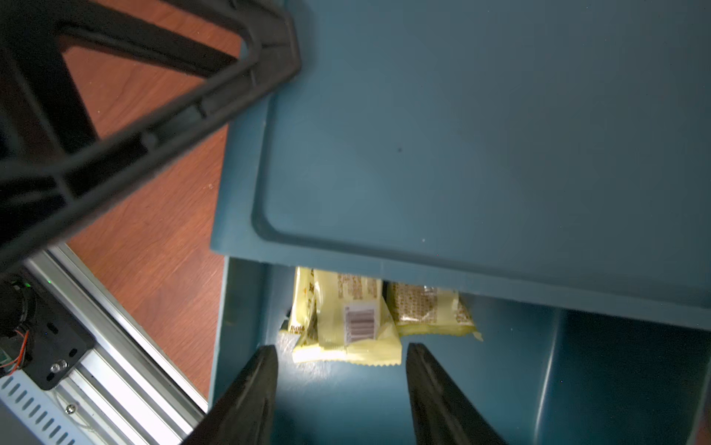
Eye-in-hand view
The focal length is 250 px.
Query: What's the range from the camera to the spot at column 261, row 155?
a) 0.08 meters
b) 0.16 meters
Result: a
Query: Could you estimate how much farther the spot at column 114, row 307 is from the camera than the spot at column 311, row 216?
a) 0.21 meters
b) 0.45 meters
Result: a
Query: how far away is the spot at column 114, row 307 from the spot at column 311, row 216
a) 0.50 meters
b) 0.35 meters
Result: b
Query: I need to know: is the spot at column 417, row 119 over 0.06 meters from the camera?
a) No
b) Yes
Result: b
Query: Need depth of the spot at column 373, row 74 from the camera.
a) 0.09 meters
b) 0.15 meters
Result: a
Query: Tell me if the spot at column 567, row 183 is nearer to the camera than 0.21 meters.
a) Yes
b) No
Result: a
